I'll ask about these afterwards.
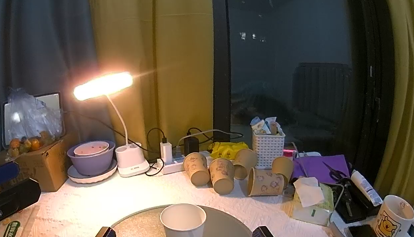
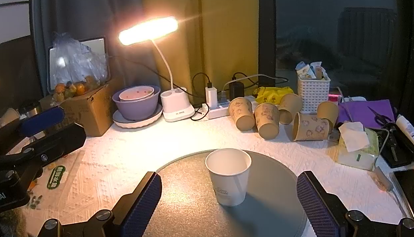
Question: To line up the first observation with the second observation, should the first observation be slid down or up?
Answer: up

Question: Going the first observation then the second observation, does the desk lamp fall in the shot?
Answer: no

